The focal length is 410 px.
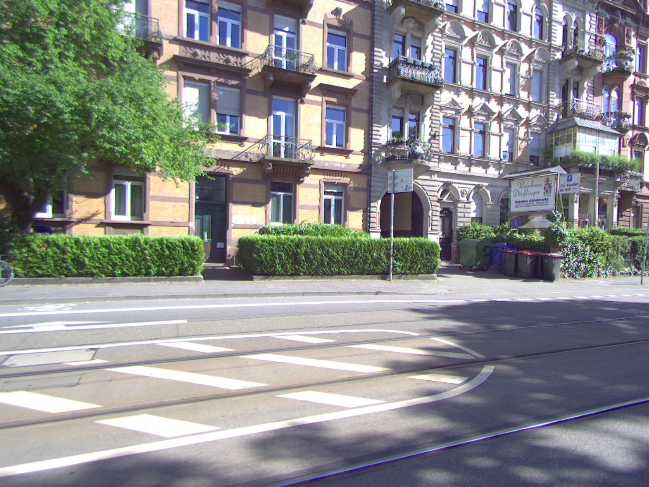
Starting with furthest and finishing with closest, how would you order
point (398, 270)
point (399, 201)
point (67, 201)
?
1. point (399, 201)
2. point (67, 201)
3. point (398, 270)

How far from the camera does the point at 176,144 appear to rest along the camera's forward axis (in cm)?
1226

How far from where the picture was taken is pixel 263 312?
7.86 meters

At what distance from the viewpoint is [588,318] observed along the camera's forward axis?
25.3 feet

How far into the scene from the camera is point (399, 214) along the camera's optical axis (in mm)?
24467

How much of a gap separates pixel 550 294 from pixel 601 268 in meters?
9.61

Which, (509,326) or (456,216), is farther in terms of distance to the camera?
(456,216)

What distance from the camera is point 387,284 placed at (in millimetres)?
12217

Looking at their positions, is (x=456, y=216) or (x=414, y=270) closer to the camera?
(x=414, y=270)

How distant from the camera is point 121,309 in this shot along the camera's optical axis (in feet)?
26.9

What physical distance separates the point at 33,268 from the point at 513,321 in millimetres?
11825

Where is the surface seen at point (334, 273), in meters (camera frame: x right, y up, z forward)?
(0.33, -0.95, 13.66)

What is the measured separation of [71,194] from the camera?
15.8 m

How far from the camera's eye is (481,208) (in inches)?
909

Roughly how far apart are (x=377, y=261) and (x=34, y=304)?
374 inches

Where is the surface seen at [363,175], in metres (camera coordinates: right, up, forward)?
(1.96, 3.26, 20.08)

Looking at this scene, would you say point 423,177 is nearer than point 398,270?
No

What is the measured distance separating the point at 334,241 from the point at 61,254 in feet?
25.2

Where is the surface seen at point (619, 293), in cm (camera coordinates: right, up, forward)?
(855, -138, 1121)

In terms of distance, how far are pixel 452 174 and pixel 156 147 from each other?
1583 cm

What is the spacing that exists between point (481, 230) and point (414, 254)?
31.4ft

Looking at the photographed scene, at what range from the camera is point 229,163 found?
17760 mm

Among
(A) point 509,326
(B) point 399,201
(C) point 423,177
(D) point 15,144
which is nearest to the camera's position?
(A) point 509,326
